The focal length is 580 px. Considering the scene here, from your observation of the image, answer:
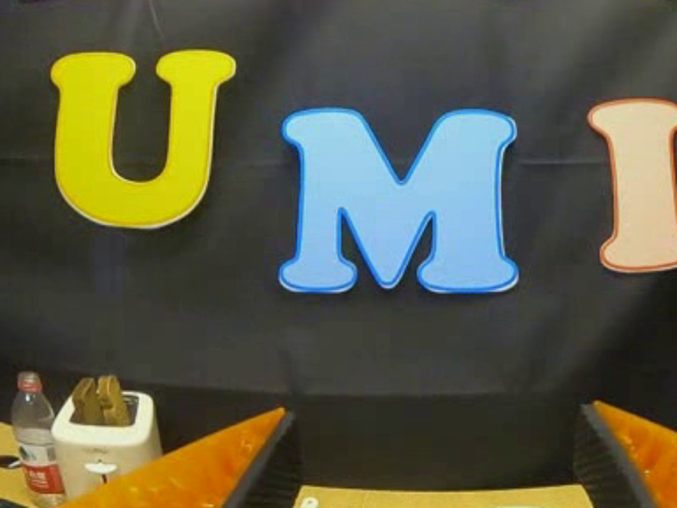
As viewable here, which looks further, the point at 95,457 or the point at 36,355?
the point at 36,355

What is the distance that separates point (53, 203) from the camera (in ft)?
2.885

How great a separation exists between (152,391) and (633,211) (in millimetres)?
830

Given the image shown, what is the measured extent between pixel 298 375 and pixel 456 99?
21.05 inches

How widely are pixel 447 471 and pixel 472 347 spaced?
0.233 m

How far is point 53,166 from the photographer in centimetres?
87.9

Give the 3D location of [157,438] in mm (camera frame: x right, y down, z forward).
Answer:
(-256, 292, 712)

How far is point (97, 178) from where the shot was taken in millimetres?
861

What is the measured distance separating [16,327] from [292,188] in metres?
0.585

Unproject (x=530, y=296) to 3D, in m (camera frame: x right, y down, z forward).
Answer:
(0.281, 0.076, 0.801)

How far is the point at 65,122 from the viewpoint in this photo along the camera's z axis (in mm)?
865

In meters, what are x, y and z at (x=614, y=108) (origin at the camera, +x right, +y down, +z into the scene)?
(0.435, -0.257, 0.784)

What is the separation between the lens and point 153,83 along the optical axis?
2.817ft

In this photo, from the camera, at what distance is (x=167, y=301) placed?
859 millimetres

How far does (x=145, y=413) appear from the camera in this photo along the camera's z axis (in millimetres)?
704

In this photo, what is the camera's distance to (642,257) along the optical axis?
0.776 meters

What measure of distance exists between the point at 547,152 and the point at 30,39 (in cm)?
96.3

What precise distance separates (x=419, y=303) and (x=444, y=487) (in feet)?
1.120

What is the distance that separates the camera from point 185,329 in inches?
33.70
